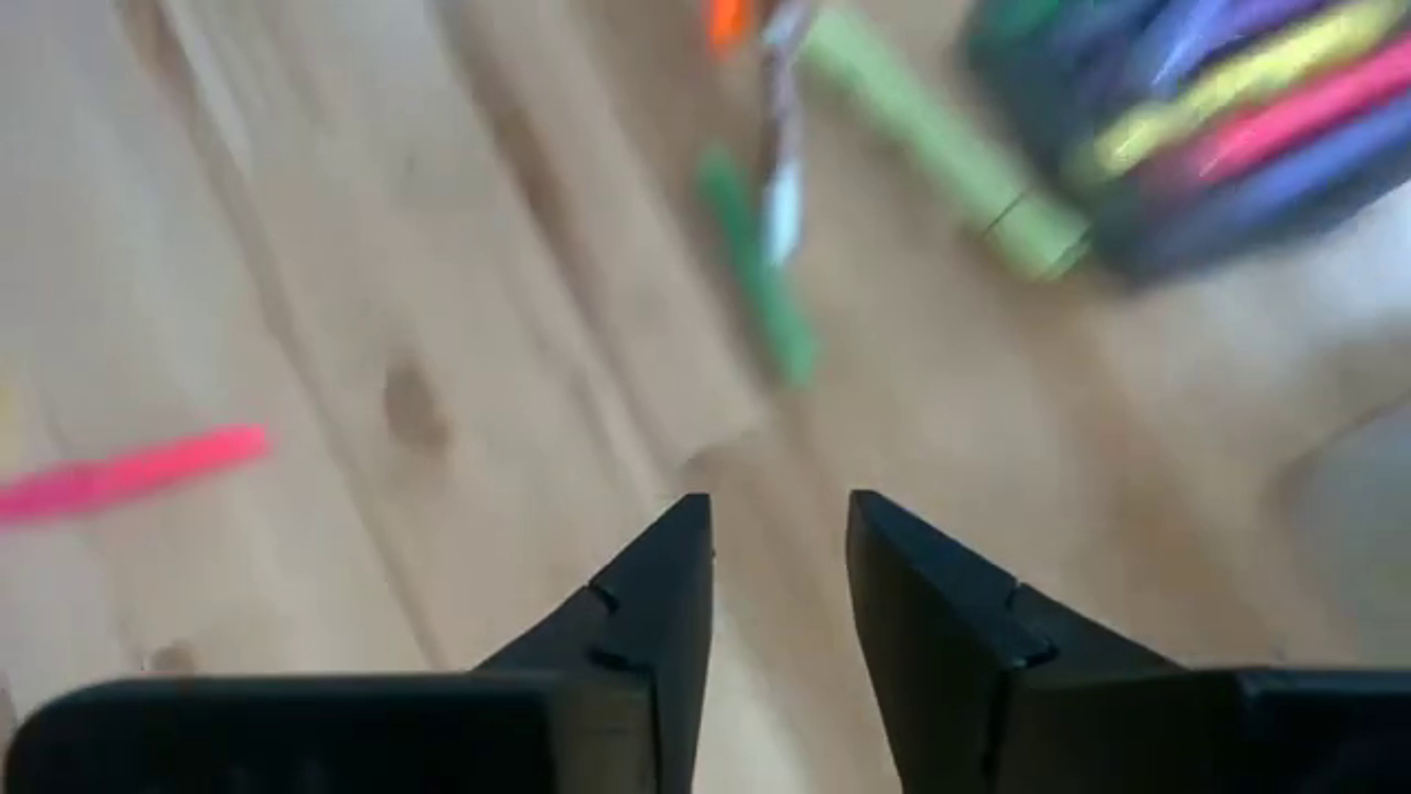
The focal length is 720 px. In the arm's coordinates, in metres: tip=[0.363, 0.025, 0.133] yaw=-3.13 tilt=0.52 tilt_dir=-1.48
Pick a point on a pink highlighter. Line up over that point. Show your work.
Pink highlighter: pixel (84, 486)
Going straight down, the gripper lands at: (768, 518)
Gap right in the image ~ -0.232 m
Gap up in the image ~ 0.010 m
Image right, in the arm's axes = (cos(yaw), sin(yaw)) = (cos(-3.13), sin(-3.13)) = (-1.000, -0.012)
Image up, in the arm's axes = (-sin(yaw), cos(yaw)) = (0.012, -1.000)
Move = gap right * image right + gap up * image up = -0.232 * (-1.000, -0.012) + 0.010 * (0.012, -1.000) = (0.232, -0.007) m
Goal = tip + move = (0.363, 0.025) + (0.232, -0.007) = (0.595, 0.018) m
Length of the move = sqrt(0.232**2 + (-0.007)**2) = 0.232 m
Lined up to begin with (within 0.02 m)? 0.232 >= 0.02, so no
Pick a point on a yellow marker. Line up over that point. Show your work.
Yellow marker: pixel (1301, 47)
Going straight down, the gripper lands at: (768, 518)
Gap right in the image ~ 0.182 m
Gap up in the image ~ 0.159 m
Image right, in the arm's axes = (cos(yaw), sin(yaw)) = (cos(-3.13), sin(-3.13)) = (-1.000, -0.012)
Image up, in the arm's axes = (-sin(yaw), cos(yaw)) = (0.012, -1.000)
Move = gap right * image right + gap up * image up = 0.182 * (-1.000, -0.012) + 0.159 * (0.012, -1.000) = (-0.180, -0.161) m
Goal = tip + move = (0.363, 0.025) + (-0.180, -0.161) = (0.183, -0.136) m
Length of the move = sqrt((-0.180)**2 + (-0.161)**2) = 0.241 m
Lined up to begin with (within 0.02 m)? 0.241 >= 0.02, so no
